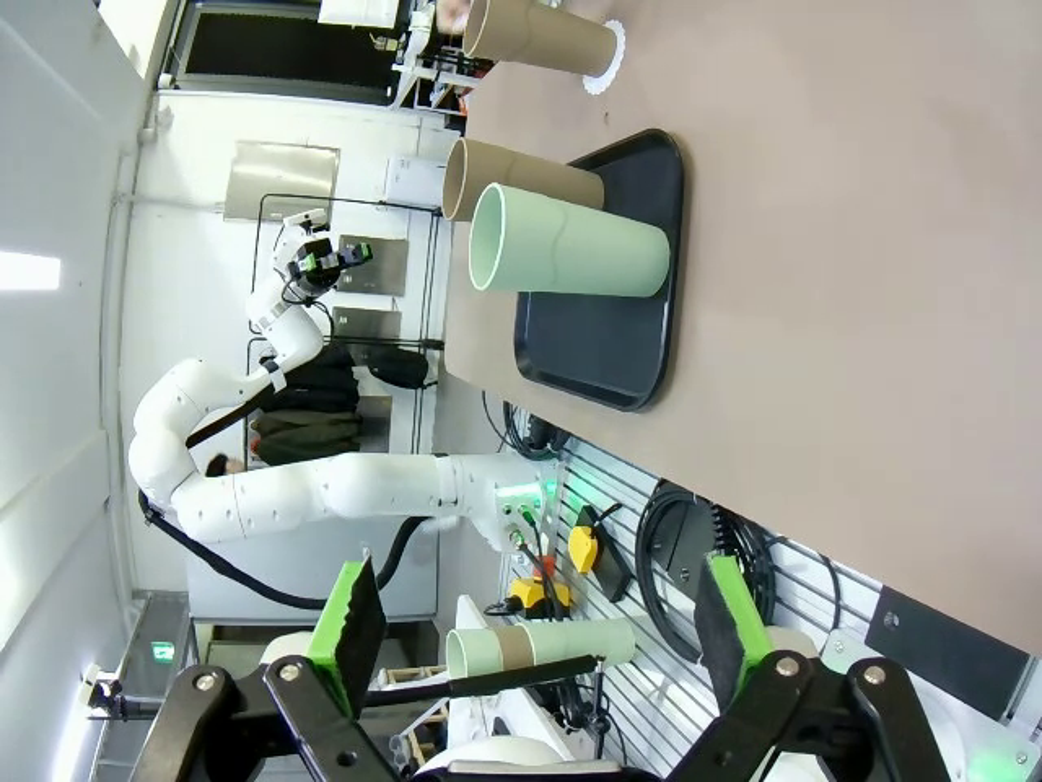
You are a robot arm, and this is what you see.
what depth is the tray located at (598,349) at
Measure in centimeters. 61.0 cm.
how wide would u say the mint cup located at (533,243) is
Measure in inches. 2.9 in.
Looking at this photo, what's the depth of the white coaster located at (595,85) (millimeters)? 619 mm.
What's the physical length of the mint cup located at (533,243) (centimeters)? 17.2 cm.
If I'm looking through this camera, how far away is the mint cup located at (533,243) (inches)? 17.1 in.
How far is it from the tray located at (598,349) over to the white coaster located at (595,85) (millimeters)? 316 mm.
